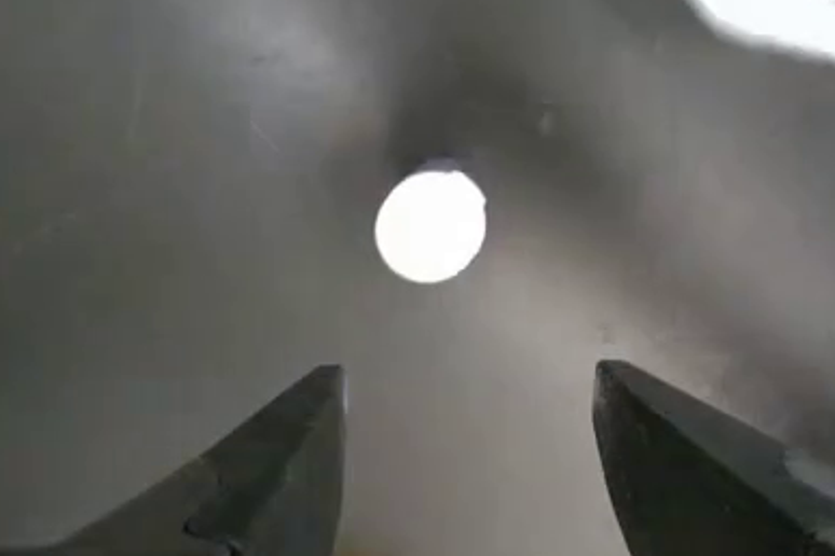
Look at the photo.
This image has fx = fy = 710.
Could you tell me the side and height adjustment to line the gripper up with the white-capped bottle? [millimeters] 7 mm left; 5 mm up.
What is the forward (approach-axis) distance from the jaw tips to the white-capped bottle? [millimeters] 79 mm.
